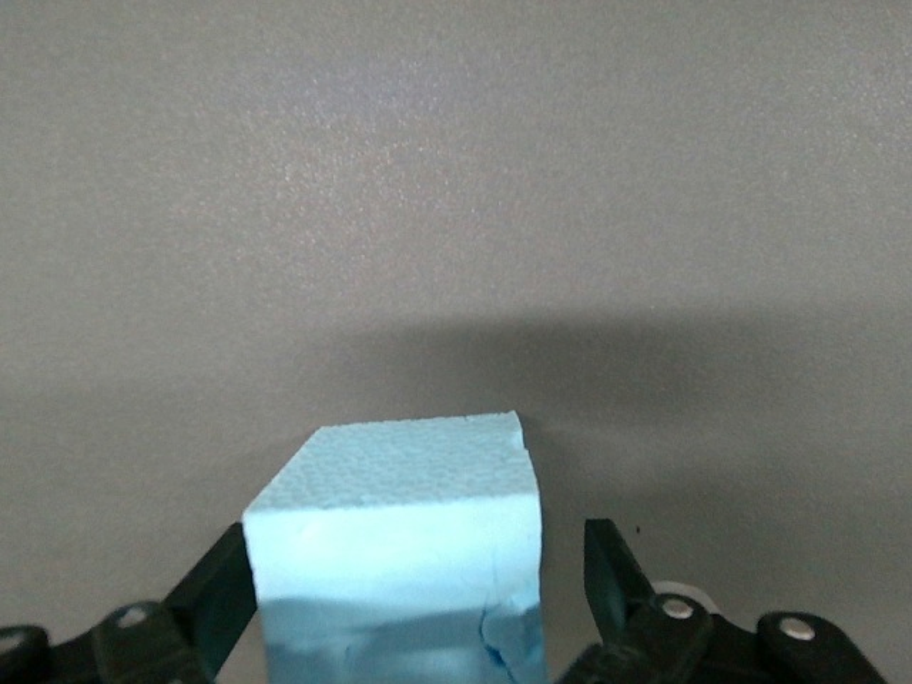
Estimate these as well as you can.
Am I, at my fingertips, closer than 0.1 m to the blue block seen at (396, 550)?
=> Yes.
